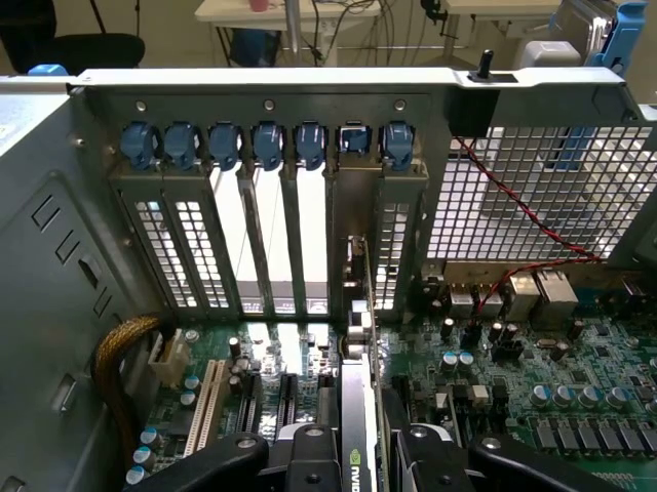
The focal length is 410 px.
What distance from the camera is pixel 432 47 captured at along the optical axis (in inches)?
114.55

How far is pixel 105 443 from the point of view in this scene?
190 mm

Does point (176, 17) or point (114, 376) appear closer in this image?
point (114, 376)

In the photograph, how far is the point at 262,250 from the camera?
0.723 ft

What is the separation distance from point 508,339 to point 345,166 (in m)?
0.145

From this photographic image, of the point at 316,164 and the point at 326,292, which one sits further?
the point at 326,292

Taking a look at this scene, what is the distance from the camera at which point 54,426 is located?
158mm

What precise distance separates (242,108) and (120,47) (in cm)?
221.8

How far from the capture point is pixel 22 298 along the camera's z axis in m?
0.141

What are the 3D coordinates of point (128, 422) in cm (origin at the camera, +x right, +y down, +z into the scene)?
(-9.9, 8.6, 19.9)

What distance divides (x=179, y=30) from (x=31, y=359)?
2991 millimetres

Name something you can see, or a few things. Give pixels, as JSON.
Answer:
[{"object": "thin red wire", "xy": [527, 210]}, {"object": "gpu", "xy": [356, 401]}]

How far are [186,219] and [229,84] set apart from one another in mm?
73

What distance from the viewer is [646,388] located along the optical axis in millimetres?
223

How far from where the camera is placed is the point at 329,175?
0.186m

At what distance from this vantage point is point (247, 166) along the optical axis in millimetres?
190

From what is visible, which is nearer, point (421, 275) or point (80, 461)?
point (80, 461)

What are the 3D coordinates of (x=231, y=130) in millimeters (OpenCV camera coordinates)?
(-44, -55, 183)
